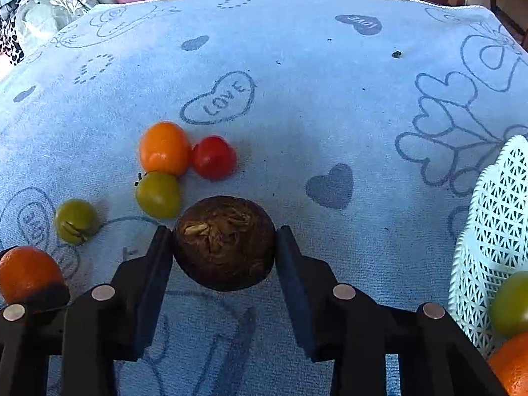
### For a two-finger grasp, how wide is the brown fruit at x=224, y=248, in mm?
39 mm

